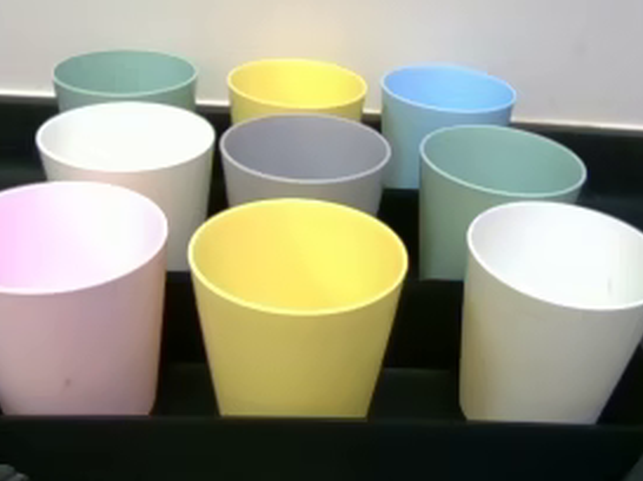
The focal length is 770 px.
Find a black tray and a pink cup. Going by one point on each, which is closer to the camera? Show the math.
Black tray: at (305, 449), depth ≈ 26.5 cm
Pink cup: at (55, 293), depth ≈ 22.8 cm
Comparison: 22.8 < 26.5
Answer: pink cup
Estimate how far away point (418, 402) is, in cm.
32.9
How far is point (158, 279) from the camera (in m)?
0.262
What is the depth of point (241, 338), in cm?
24.7
